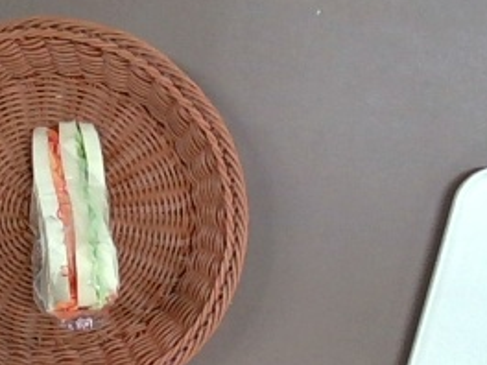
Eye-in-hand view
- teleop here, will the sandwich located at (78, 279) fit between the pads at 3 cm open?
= No.
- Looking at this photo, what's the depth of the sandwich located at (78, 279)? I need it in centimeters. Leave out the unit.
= 46.4
